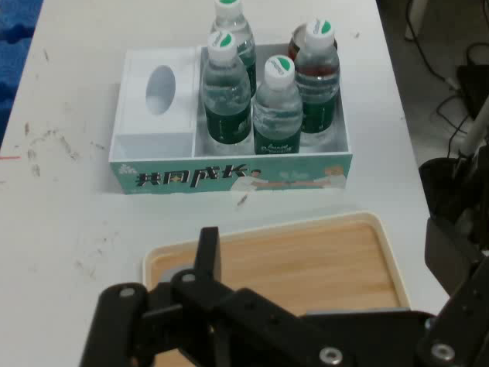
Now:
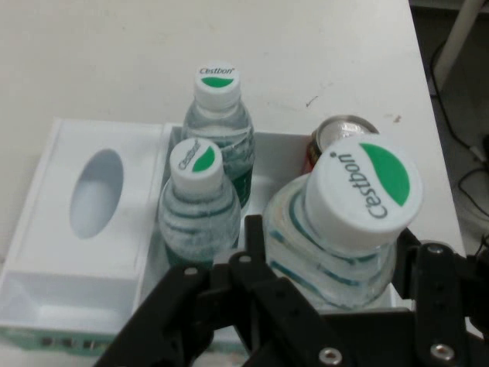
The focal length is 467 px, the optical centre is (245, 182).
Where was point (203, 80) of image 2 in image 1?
[220, 0]
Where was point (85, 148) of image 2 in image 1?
[148, 65]
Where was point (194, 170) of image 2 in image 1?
[221, 46]
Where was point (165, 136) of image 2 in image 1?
[198, 53]
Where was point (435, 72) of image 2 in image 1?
[411, 19]
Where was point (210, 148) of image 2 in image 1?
[228, 34]
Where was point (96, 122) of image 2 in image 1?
[152, 50]
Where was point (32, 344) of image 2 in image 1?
[132, 185]
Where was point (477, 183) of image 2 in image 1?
[452, 107]
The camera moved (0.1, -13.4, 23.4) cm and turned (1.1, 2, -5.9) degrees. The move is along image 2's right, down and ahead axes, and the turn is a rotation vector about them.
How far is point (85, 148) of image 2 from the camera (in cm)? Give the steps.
In image 1: (148, 65)
Lens distortion: small
With the camera's turn undone = (148, 65) rotated by (-1.1, -2, 5.9) degrees = (144, 63)
Parallax in y = 63 - 148 = -85 px
Pixels from centre = 63 - 182 = -119 px
Depth = (focal length * move down - pixels from centre * move ahead) / parallax = (467 * (-13.4) - (-119) * 23.4) / (-85) = (-6257.8 - (-2784.6)) / (-85) = -3473.2 / (-85) = 40.9 cm
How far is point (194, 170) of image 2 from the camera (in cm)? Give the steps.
In image 1: (221, 46)
Lens distortion: small
With the camera's turn undone = (221, 46) rotated by (-1.1, -2, 5.9) degrees = (218, 53)
Parallax in y = 53 - 170 = -117 px
Pixels from centre = 53 - 182 = -129 px
Depth = (focal length * move down - pixels from centre * move ahead) / parallax = (467 * (-13.4) - (-129) * 23.4) / (-117) = (-6257.8 - (-3018.6)) / (-117) = -3239.2 / (-117) = 27.7 cm
